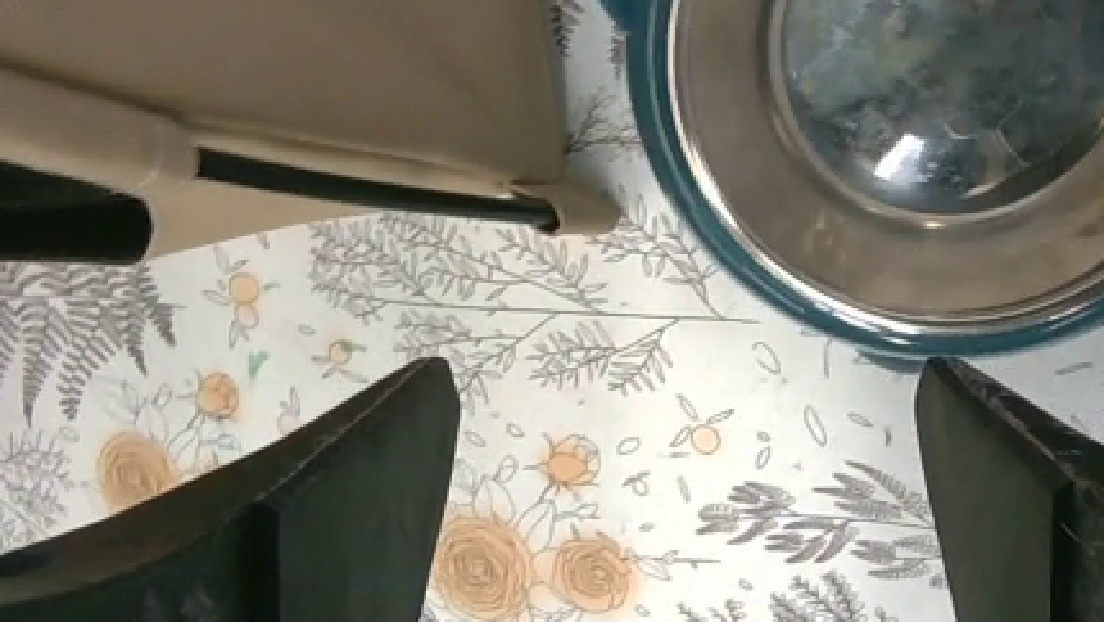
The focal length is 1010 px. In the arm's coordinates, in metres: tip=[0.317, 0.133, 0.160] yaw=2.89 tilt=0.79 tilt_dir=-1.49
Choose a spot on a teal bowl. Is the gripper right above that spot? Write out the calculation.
Teal bowl: pixel (964, 39)
Where the gripper would land: (798, 294)
Gap right in the picture ≈ 0.035 m
Gap up in the picture ≈ 0.057 m
Picture right, in the arm's axes = (cos(yaw), sin(yaw)) = (cos(2.89), sin(2.89)) = (-0.969, 0.249)
Picture up, in the arm's axes = (-sin(yaw), cos(yaw)) = (-0.249, -0.969)
Move = gap right × picture right + gap up × picture up = 0.035 × (-0.969, 0.249) + 0.057 × (-0.249, -0.969) = (-0.048, -0.047) m
Goal = tip + move = (0.317, 0.133) + (-0.048, -0.047) = (0.269, 0.086) m
Length of the move = √((-0.048)² + (-0.047)²) = 0.067 m
Lined up (within 0.02 m)? 0.067 ≥ 0.02, so no
